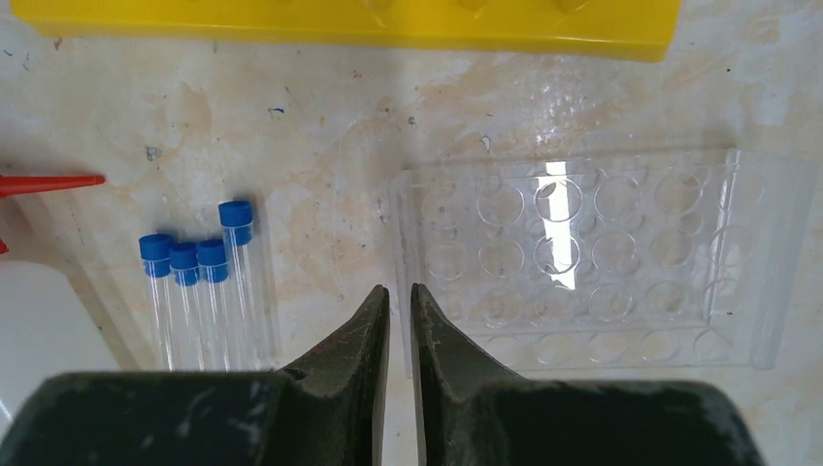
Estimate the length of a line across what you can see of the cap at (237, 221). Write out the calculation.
Actual size: about 1.9 cm
Edges: (233, 201), (242, 245)
Size in pixels = sqrt((242 - 233)^2 + (245 - 201)^2) = 45 px
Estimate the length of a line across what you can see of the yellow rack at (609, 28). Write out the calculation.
Actual size: about 23.4 cm
Edges: (37, 30), (674, 30)
Size in pixels = 674 - 37 = 637 px
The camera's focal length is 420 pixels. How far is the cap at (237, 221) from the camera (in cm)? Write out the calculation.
Depth = focal length * actual size / size in pixels = 420 * 1.9 / 45 = 17.7 cm
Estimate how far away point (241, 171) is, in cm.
17.6
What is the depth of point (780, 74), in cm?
15.0
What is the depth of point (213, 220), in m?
0.184
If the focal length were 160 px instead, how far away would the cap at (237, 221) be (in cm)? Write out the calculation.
Depth = focal length * actual size / size in pixels = 160 * 1.9 / 45 = 6.8 cm
